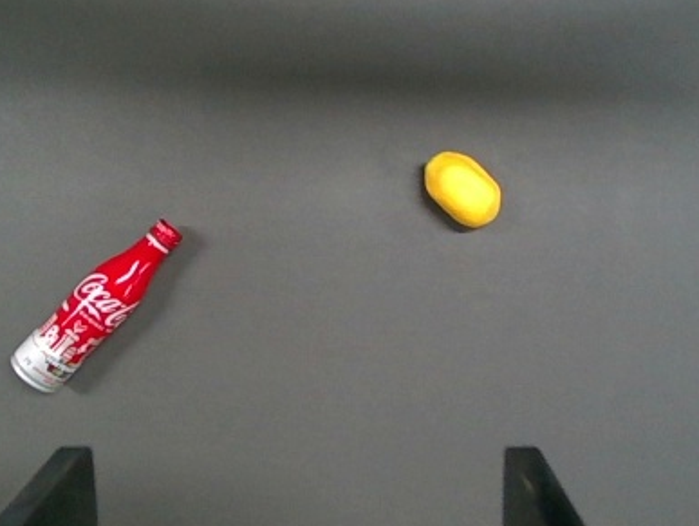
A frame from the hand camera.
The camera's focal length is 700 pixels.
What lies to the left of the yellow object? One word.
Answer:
Bottle
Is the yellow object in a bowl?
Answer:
No, it is lying directly on the grey surface.
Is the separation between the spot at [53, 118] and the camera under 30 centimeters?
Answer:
No.
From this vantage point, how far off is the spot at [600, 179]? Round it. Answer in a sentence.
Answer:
Along the camera's viewing axis, the spot at [600, 179] is 71 centimeters out.
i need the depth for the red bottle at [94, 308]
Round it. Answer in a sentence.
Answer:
The red bottle at [94, 308] has a depth from the camera of 64 centimeters.
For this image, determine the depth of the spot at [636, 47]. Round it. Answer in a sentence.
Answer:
From the lens, the spot at [636, 47] is about 72 centimeters away.
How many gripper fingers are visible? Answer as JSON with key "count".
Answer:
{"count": 2}
